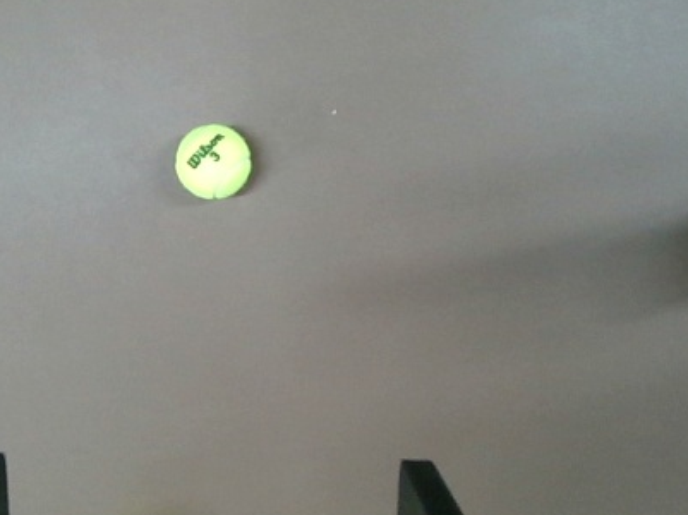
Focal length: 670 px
the tennis ball seen at <211, 157>_width: 2.6 inches
